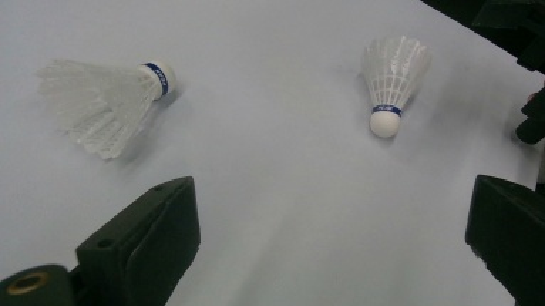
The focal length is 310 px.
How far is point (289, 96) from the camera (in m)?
0.276
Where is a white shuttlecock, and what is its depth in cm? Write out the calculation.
Location: (76, 80)
Edge pixels: (105, 158), (106, 67)
Apparent size = sqrt((106 - 105)^2 + (158 - 67)^2) = 91 px
Real size ≈ 5.9 cm
Distance = focal length * real size / apparent size = 310 * 5.9 / 91 = 20.1 cm
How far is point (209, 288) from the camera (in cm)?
18.5
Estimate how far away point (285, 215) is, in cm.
22.0
